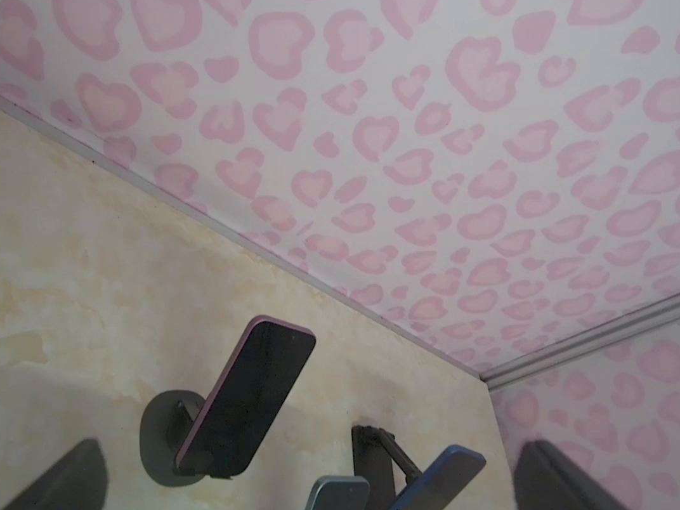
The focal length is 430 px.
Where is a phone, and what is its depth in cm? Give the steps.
Pixel: (235, 418)
Opposite edges: (203, 474), (288, 323)
Span in pixels = √((288 - 203)² + (474 - 323)²) = 173 px
Physical span ≈ 14.5 cm
Distance from the camera = focal length · physical span / span in pixels = 430 · 14.5 / 173 = 36.0 cm
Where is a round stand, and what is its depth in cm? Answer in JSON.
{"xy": [163, 420], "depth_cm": 41.7}
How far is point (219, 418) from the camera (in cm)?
35.7
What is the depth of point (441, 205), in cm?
61.5
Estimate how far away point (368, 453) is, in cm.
57.4
